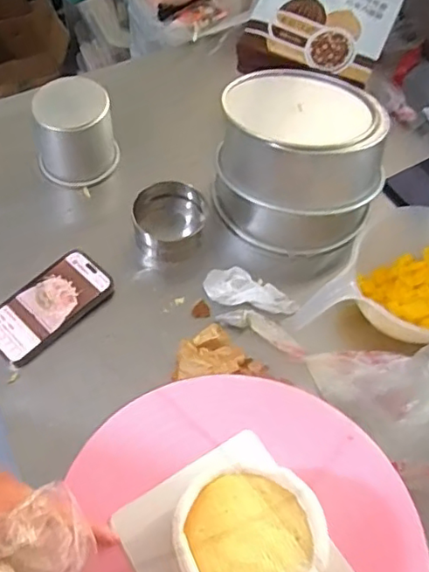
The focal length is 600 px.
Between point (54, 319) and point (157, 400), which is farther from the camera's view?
point (54, 319)

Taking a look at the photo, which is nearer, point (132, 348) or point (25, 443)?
point (25, 443)

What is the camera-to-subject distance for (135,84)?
1.070 meters

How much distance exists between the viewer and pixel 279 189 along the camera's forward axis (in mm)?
730

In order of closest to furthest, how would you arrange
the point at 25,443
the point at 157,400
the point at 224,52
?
the point at 157,400 → the point at 25,443 → the point at 224,52

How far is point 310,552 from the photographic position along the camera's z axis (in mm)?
407

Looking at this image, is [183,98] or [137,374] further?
[183,98]

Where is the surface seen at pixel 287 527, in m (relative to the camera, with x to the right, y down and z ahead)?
(0.048, 0.166, 0.412)

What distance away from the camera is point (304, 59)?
0.859m

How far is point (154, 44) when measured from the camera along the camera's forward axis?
0.986 meters

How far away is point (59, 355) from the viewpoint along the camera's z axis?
0.672 meters

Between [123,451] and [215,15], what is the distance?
30.19 inches

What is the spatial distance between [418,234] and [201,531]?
18.52 inches

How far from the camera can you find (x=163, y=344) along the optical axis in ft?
2.247

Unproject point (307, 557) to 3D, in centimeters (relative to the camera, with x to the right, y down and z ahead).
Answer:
(6.1, 18.2, 40.4)

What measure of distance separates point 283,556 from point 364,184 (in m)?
0.460

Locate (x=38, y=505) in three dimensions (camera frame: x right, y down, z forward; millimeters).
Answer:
(-124, 155, 406)

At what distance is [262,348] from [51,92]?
1.390 feet

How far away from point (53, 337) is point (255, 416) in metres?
0.272

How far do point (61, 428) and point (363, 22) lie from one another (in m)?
0.684

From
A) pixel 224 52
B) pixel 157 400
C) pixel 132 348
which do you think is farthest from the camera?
pixel 224 52

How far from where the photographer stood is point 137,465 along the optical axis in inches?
19.44

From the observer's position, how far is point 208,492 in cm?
41.6
